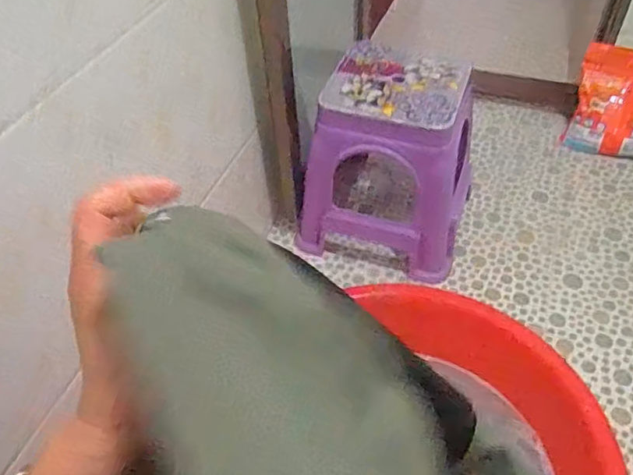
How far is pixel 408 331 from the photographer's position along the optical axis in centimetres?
86.7

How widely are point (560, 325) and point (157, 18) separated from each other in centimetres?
83.7

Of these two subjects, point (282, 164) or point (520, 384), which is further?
point (282, 164)

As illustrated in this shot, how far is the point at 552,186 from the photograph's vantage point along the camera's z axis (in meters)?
1.254

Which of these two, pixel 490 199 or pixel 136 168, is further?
pixel 490 199

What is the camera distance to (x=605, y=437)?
0.657 metres

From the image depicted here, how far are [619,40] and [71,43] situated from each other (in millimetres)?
1161

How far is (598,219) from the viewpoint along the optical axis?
1.171 m

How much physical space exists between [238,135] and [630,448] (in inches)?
32.63

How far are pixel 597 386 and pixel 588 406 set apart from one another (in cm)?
25.9

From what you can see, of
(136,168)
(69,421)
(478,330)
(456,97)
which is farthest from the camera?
(456,97)

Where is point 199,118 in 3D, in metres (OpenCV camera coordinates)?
(-0.173, -0.176, 0.839)

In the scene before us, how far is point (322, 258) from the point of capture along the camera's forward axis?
3.720ft

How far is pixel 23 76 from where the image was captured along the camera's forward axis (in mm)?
535

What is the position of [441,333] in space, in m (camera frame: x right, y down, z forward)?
(0.202, 0.155, 0.848)

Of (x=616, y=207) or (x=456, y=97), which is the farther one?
(x=616, y=207)

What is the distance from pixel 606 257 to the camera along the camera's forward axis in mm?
1097

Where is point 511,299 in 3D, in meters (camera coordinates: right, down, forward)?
(0.386, 0.123, 1.038)

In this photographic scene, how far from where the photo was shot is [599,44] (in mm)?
1247

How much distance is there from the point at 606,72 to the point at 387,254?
2.239ft

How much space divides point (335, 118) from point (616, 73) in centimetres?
74.8

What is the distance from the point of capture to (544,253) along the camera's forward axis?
111.5cm

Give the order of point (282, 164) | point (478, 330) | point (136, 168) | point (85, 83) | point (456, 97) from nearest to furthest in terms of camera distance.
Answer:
point (85, 83)
point (136, 168)
point (478, 330)
point (456, 97)
point (282, 164)
